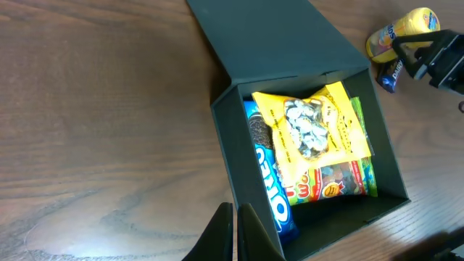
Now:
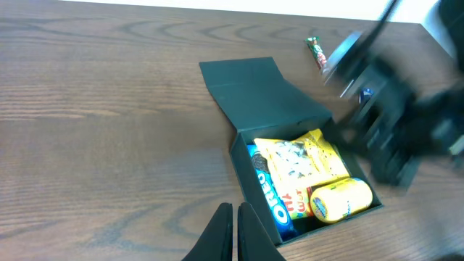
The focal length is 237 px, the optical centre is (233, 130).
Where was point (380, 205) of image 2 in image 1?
[407, 200]
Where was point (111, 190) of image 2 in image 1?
[0, 166]
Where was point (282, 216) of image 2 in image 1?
[282, 211]
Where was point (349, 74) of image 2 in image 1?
moved
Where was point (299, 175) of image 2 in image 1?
[311, 151]
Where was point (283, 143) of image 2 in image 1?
[294, 102]
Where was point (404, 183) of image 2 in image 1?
moved
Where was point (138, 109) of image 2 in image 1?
[48, 12]
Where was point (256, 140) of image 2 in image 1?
[256, 95]
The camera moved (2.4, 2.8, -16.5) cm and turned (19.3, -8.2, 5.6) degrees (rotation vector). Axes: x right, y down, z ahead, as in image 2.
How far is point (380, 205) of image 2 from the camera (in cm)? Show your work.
Same point in image 1: (407, 200)
Lens distortion: small
Corrected for the turn = (407, 200) rotated by (-19.3, 8.2, -5.6) degrees = (520, 293)
Disparity in x = 520 - 380 = 140 px
Pixels from centre = 520 - 233 = 287 px
Depth = (focal length * move right - pixels from centre * move ahead) / disparity = (237 * 2.4 - 287 * (-16.5)) / 140 = (568.8 - (-4735.5)) / 140 = 5304.3 / 140 = 37.9 cm
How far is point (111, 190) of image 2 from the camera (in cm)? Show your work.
Same point in image 1: (0, 166)
Lens distortion: small
Corrected for the turn = (0, 166) rotated by (-19.3, 8.2, -5.6) degrees = (44, 267)
Disparity in y = 267 - 190 = 77 px
Pixels from centre = 267 - 130 = 137 px
Depth = (focal length * move down - pixels from centre * move ahead) / disparity = (237 * 2.8 - 137 * (-16.5)) / 77 = (663.6 - (-2260.5)) / 77 = 2924.1 / 77 = 38.0 cm
